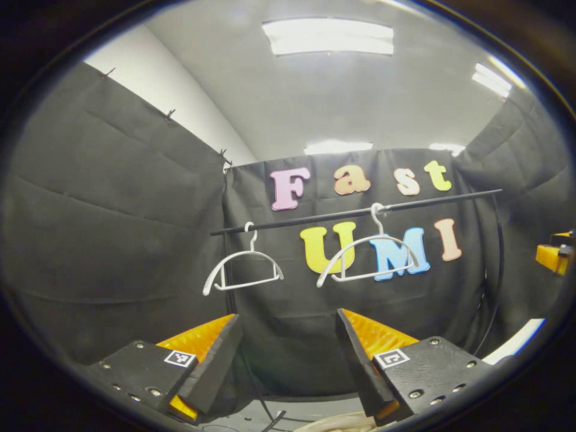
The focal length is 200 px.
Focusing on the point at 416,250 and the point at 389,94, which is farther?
the point at 389,94

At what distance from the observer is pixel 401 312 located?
2.614 ft

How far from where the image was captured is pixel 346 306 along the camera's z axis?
0.878 m

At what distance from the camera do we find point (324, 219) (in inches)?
19.87

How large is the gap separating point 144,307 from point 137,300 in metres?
0.046

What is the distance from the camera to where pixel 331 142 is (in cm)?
288.0

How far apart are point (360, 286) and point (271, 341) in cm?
60.8

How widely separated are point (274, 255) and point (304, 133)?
2360mm

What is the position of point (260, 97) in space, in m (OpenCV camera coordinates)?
(-0.338, -1.650, 1.933)

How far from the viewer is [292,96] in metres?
1.948

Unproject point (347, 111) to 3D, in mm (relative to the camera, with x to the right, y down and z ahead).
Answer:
(806, -1613, 2171)

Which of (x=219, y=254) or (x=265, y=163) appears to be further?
(x=265, y=163)

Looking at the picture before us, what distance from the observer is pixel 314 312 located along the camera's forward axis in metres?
0.894

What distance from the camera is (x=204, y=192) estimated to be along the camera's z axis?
1.107m

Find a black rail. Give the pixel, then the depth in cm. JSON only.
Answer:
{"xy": [355, 212], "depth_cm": 48.4}

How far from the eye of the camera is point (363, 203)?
1150 millimetres

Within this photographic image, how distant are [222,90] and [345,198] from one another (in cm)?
200.7

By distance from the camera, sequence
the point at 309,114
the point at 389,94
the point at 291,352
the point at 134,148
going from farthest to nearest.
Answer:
the point at 309,114 > the point at 389,94 > the point at 291,352 > the point at 134,148
